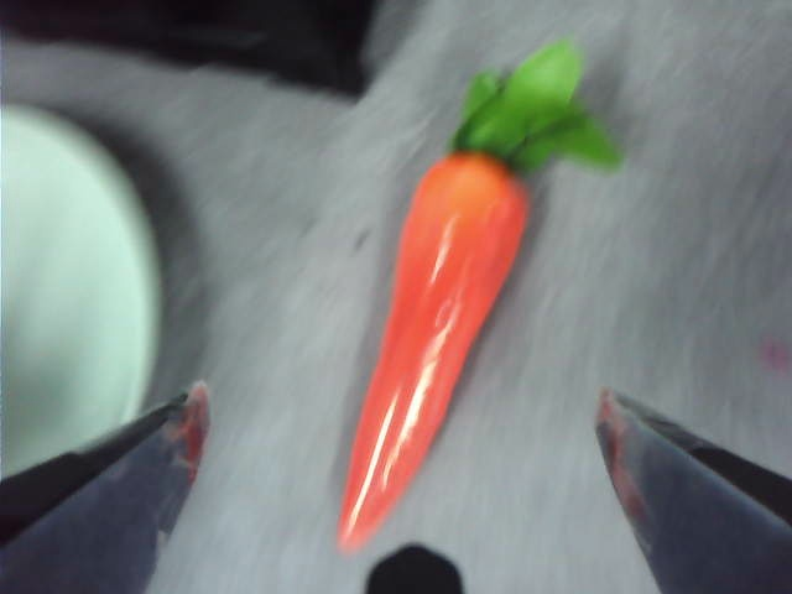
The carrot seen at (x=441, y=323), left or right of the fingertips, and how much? 1.3 cm right.
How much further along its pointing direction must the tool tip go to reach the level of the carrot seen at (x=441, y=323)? ~6.4 cm.
